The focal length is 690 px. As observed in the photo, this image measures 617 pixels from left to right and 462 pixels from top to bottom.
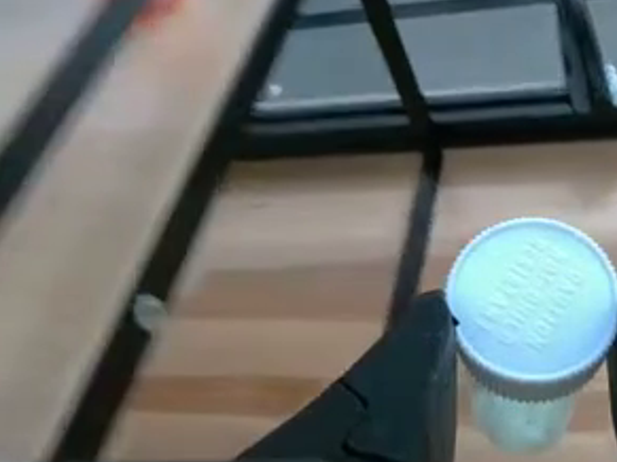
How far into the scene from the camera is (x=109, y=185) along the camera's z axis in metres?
0.172

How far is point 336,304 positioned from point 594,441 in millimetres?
128

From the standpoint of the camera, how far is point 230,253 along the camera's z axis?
360 mm

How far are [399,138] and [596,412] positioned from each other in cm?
16.8

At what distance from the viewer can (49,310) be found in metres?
0.153

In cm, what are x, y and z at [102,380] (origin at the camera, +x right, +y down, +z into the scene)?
(-3.7, 2.8, 14.2)

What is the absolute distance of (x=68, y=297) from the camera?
15.3cm

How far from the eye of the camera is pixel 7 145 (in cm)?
13.2

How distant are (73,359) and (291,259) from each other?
20.2 cm

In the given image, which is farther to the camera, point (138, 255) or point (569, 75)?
point (569, 75)

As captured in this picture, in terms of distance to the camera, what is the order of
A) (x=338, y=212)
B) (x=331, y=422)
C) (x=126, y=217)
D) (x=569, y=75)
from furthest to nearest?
1. (x=338, y=212)
2. (x=569, y=75)
3. (x=126, y=217)
4. (x=331, y=422)

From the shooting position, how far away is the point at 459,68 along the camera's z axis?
1.644m

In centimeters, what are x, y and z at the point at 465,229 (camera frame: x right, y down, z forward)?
(7.2, 0.0, 31.0)

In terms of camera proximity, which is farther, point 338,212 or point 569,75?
point 338,212

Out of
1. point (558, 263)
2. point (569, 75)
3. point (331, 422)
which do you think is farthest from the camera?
point (569, 75)

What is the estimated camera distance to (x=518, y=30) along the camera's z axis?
5.420 ft

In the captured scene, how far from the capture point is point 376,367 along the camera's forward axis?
0.079 metres

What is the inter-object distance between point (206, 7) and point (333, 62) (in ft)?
5.607

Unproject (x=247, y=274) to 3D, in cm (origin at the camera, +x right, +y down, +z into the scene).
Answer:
(-2.7, 2.0, 34.6)

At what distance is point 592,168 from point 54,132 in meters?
0.242

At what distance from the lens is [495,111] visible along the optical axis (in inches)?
12.66

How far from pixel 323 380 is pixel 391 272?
0.184 ft

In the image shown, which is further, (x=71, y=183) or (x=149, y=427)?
(x=149, y=427)
